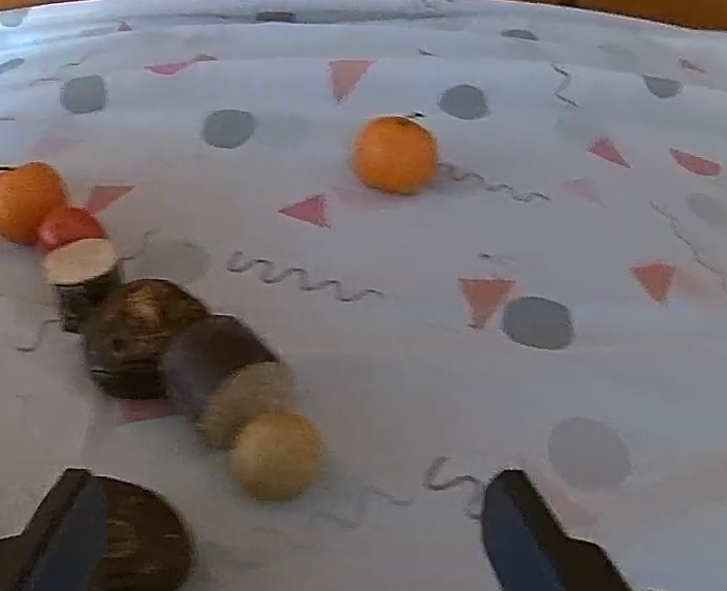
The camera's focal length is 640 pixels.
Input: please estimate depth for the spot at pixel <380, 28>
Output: 44.8 cm
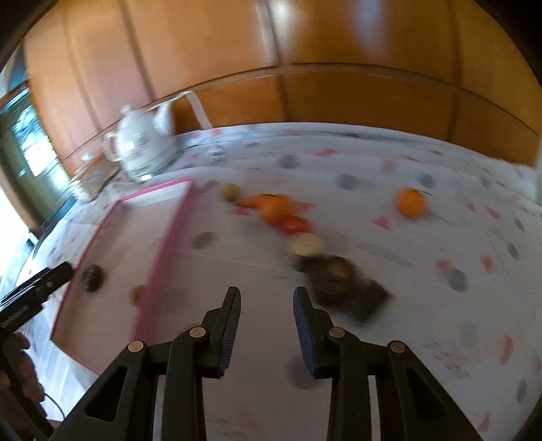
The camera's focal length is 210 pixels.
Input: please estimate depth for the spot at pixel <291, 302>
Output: 18.1 cm
